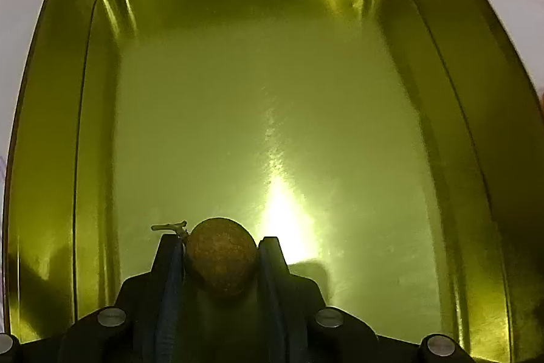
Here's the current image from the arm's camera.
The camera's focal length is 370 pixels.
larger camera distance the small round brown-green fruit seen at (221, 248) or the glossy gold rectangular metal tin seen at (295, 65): The glossy gold rectangular metal tin.
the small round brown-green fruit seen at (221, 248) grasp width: 2.1 cm.
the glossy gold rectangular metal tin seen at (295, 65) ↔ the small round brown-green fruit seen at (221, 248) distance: 8.9 cm.
